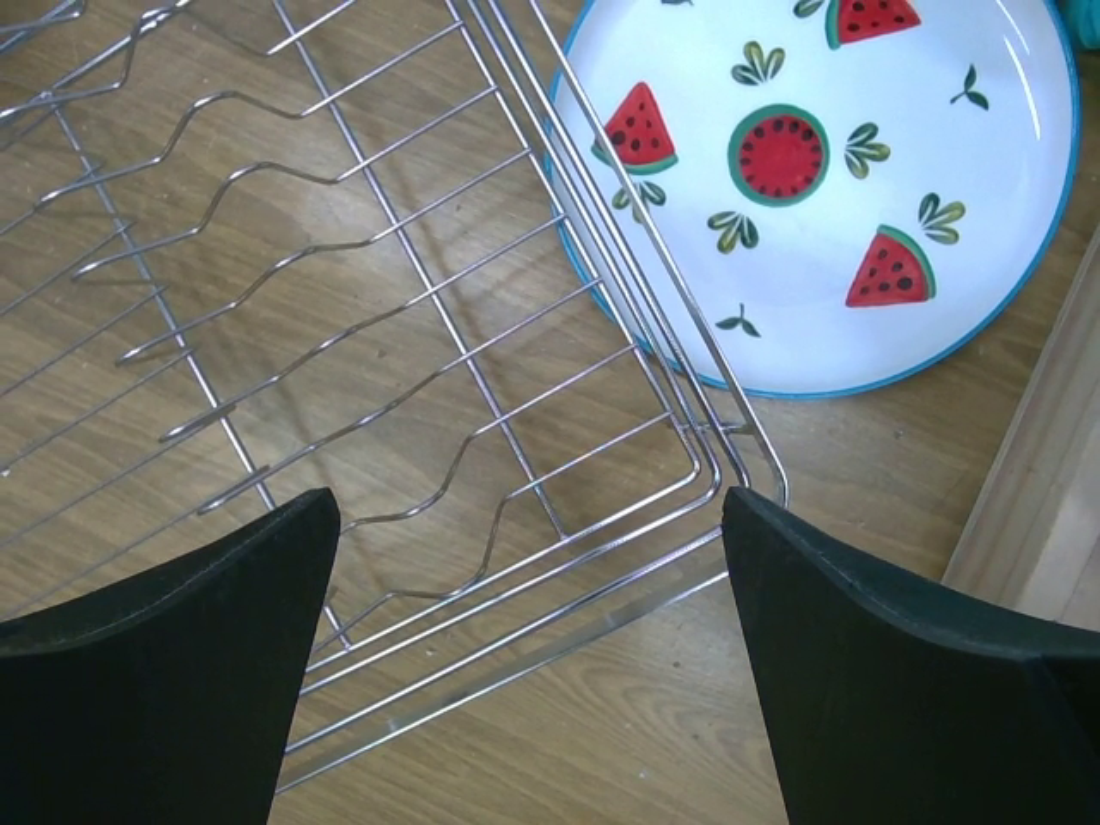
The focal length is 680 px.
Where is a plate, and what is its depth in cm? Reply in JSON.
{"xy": [825, 172], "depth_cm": 28.0}
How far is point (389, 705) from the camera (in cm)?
32.6
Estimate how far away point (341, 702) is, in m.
0.329
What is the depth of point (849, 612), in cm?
8.5
